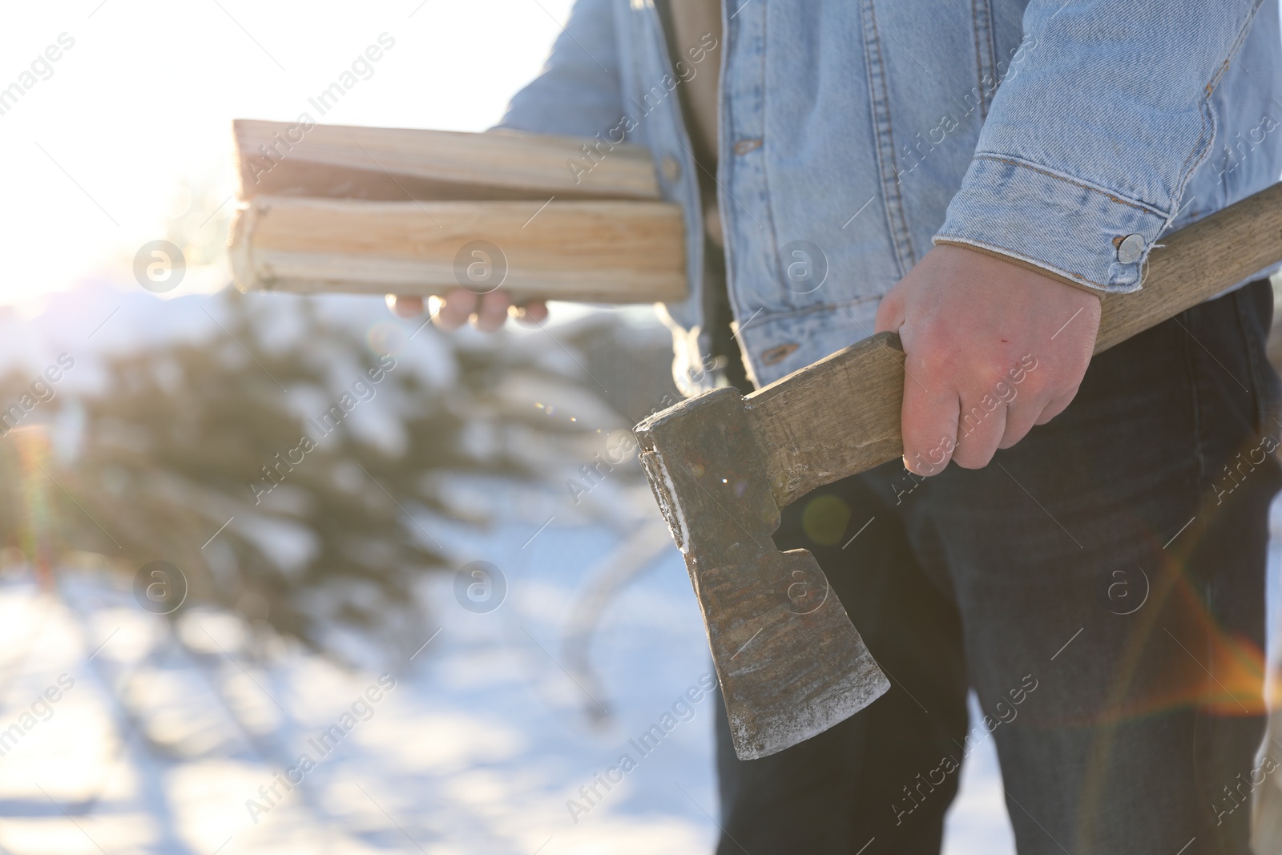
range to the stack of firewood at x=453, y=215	84.8cm.
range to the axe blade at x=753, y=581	61.0cm.
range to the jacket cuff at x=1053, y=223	55.4cm.
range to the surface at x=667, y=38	78.8cm.
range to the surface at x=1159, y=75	55.3cm.
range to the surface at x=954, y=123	65.4cm.
